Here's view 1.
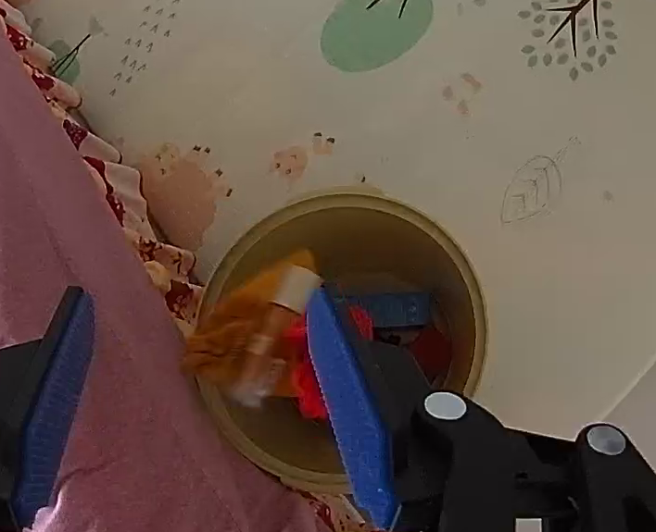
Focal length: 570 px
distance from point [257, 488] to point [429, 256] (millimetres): 297
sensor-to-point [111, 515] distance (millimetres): 302
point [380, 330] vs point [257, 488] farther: point [380, 330]
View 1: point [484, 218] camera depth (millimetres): 789
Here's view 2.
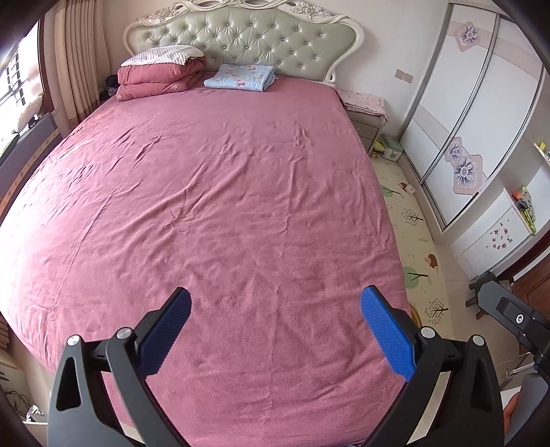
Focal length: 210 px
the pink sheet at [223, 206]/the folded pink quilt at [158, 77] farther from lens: folded pink quilt
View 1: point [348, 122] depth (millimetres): 857
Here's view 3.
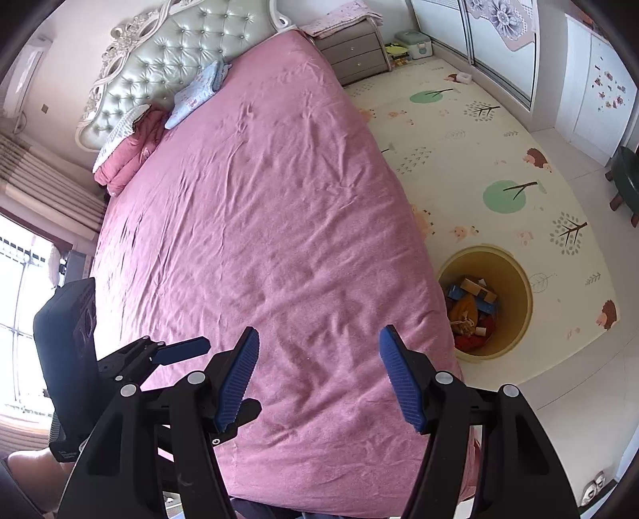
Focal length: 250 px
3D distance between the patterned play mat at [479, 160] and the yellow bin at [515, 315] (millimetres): 716
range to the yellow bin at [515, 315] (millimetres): 491
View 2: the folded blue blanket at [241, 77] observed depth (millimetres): 1227
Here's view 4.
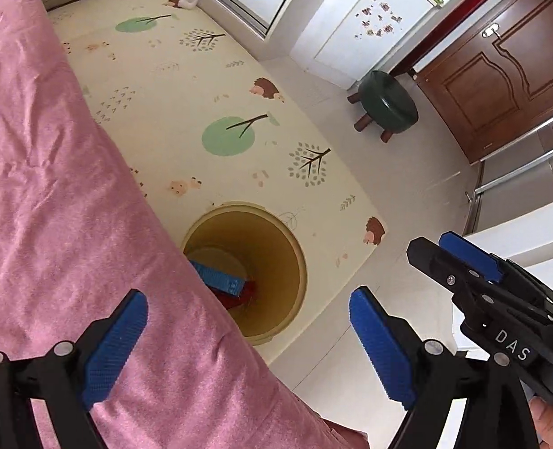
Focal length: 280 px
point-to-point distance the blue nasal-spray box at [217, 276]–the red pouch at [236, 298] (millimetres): 108
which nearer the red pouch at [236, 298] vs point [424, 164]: red pouch at [236, 298]
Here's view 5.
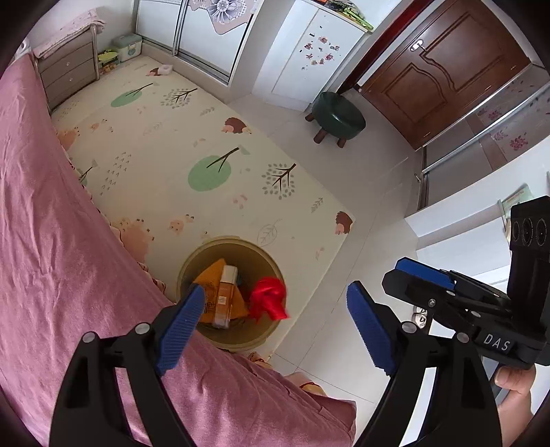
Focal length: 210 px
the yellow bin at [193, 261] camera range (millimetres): 496
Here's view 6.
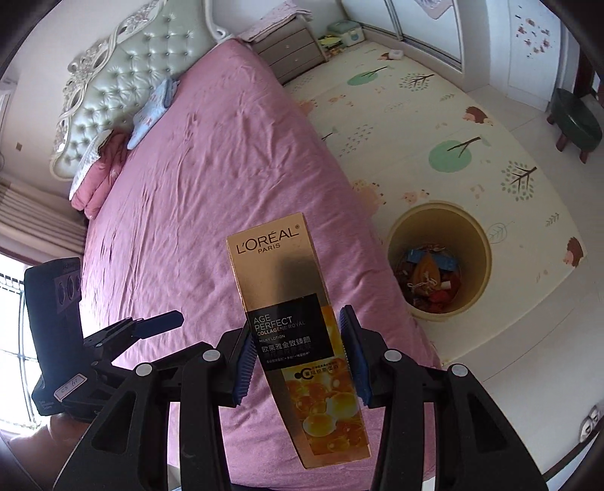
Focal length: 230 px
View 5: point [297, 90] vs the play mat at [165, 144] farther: point [297, 90]
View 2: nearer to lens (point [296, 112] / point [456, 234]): point [296, 112]
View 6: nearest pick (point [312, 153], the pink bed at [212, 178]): point [312, 153]
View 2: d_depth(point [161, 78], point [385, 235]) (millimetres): 401
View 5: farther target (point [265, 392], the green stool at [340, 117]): green stool at [340, 117]
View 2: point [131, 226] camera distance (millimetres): 508
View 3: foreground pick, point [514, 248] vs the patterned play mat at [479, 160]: point [514, 248]
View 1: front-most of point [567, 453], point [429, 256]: point [567, 453]
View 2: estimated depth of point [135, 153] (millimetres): 702
